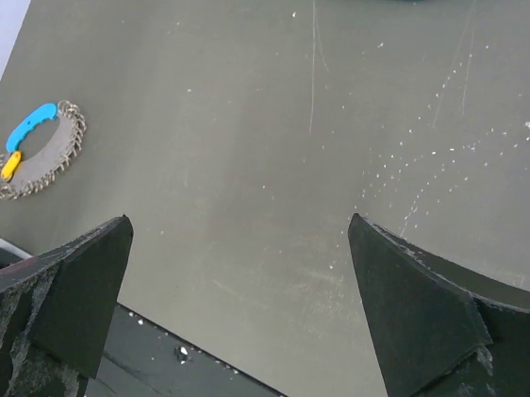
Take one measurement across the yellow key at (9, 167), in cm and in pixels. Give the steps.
Actual size ≈ 5.0 cm
Edges: (3, 179), (18, 152)
Apparent size = √((18 − 3)² + (179 − 152)²) = 31 px
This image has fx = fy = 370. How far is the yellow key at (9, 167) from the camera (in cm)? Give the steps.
Depth = focal length × actual size ÷ apparent size = 370 × 5.0 ÷ 31 = 59.7 cm
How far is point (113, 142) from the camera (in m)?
0.516
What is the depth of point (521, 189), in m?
0.319
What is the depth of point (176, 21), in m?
0.515
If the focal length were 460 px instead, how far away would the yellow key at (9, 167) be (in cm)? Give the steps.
Depth = focal length × actual size ÷ apparent size = 460 × 5.0 ÷ 31 = 74.2 cm
